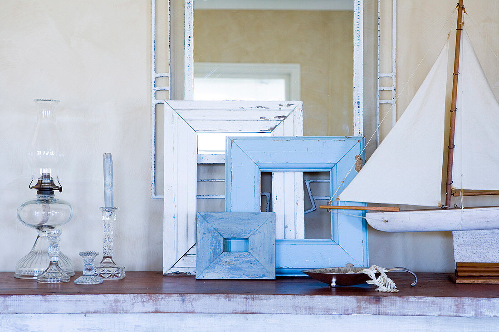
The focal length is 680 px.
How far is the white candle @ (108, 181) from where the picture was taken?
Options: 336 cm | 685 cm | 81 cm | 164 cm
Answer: 164 cm
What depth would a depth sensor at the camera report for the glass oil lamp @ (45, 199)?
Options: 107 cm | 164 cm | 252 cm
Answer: 164 cm
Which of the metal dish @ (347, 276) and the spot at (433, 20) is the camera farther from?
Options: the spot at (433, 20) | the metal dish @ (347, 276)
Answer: the spot at (433, 20)
